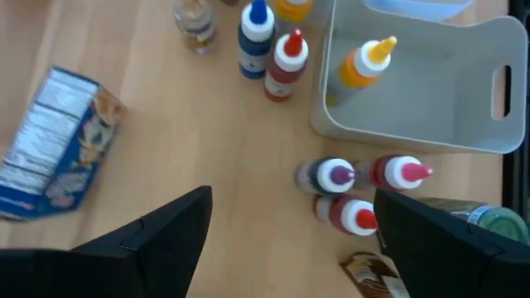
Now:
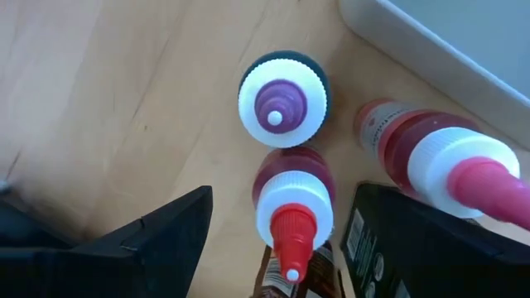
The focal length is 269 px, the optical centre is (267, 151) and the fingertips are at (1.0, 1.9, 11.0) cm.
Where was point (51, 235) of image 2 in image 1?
out of view
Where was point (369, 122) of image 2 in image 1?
[358, 173]
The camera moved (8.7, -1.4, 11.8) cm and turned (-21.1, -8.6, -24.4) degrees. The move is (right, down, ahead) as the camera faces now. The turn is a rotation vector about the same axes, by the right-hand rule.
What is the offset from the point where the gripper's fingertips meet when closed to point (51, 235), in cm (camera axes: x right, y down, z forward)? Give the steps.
In image 1: out of view, so can't triangulate
Depth ≈ 20.1 cm
Right of the camera ≈ -16.4 cm
Down from the camera ≈ 6.3 cm
From the fingertips = (right, down, depth) - fingertips = (-16.4, 6.3, 20.1) - (1.0, 1.9, 11.0) = (-17.4, 4.4, 9.1) cm
Would the fingertips close on that exact spot? no
